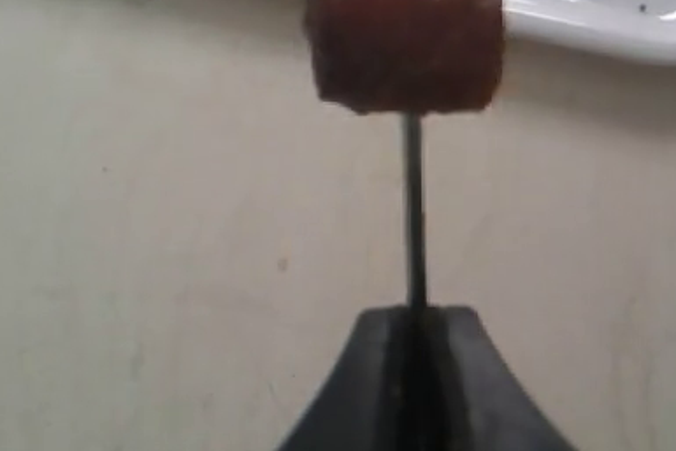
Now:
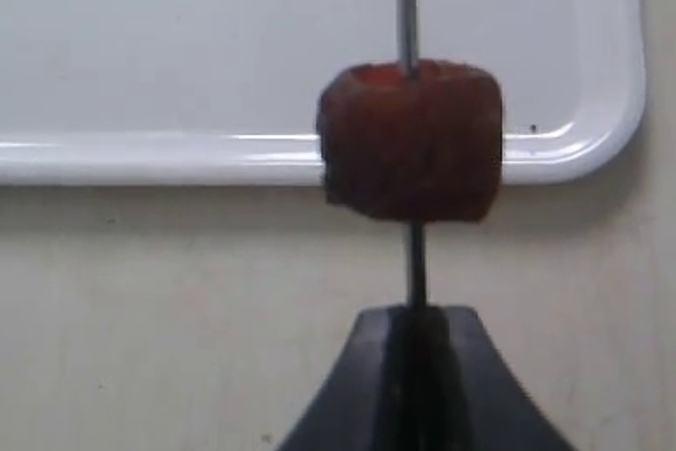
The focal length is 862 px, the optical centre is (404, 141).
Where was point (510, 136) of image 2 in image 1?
[617, 9]
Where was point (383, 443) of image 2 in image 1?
on the gripper
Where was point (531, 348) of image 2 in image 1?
[598, 236]
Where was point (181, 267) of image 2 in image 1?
[221, 64]
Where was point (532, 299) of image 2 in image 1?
[609, 185]
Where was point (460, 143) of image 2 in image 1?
moved
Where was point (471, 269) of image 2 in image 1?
[546, 139]
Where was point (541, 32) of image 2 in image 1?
out of view
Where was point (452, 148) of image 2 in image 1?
moved
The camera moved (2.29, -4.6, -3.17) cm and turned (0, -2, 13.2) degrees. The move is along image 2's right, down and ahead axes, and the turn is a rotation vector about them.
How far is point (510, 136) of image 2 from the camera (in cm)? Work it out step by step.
Match in image 1: (617, 9)
Lens distortion: small
With the camera's turn undone = (617, 9) rotated by (0, 2, -13.2) degrees = (613, -41)
Parallax in y = -41 - 136 = -177 px
Pixels from centre = -41 - 141 = -182 px
Depth = (focal length · move down - pixels from centre · move ahead) / parallax = (862 · (-4.6) - (-182) · (-3.17)) / (-177) = (-3965.2 - 576.94) / (-177) = -4542.14 / (-177) = 25.7 cm
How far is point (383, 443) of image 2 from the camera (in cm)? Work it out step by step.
Match in image 1: it moves with the camera, so can't triangulate
Estimated depth ≈ 8.2 cm
